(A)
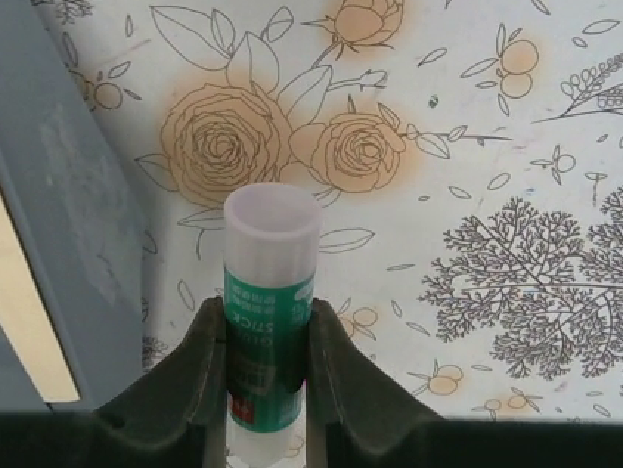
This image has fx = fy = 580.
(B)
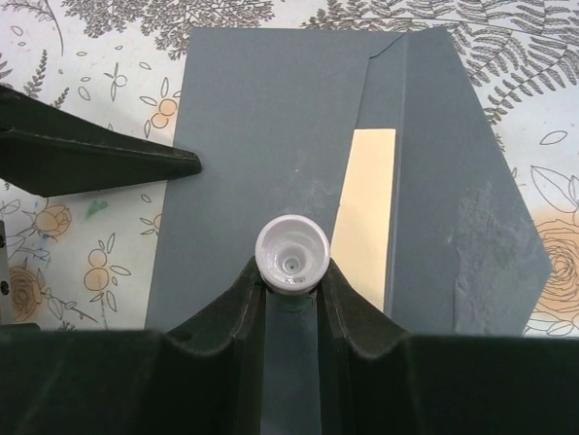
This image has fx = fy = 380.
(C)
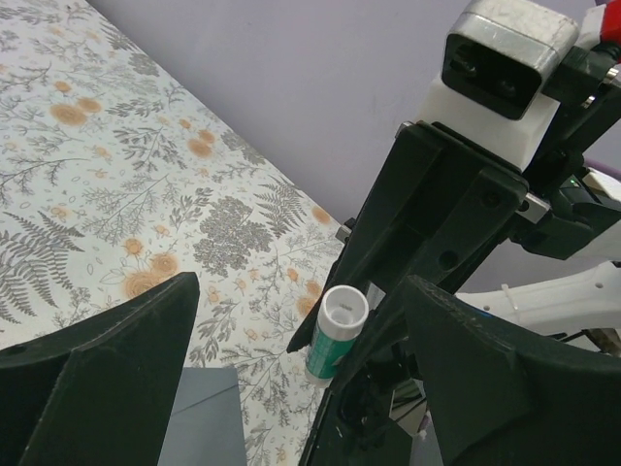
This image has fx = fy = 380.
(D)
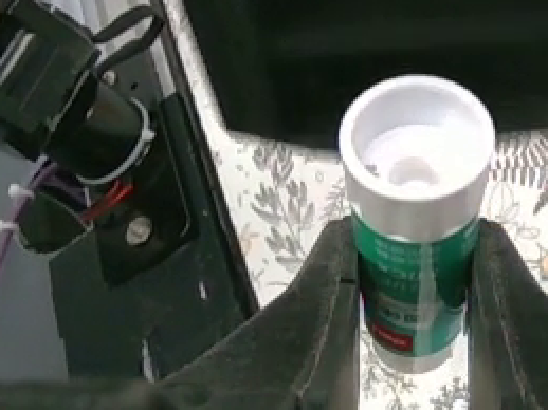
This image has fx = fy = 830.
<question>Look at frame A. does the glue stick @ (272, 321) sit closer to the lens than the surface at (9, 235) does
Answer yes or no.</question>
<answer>Yes.</answer>
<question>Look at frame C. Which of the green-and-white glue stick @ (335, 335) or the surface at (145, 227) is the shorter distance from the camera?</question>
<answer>The green-and-white glue stick @ (335, 335).</answer>
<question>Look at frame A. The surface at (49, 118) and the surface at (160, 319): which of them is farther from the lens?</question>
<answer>The surface at (160, 319).</answer>
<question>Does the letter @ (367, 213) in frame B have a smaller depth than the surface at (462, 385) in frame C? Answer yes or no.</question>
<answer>No.</answer>
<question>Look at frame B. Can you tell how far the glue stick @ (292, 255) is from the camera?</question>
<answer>102 mm.</answer>
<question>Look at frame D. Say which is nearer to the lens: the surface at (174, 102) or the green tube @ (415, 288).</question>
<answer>The green tube @ (415, 288).</answer>
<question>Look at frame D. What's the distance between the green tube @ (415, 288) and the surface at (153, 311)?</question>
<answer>421 mm.</answer>
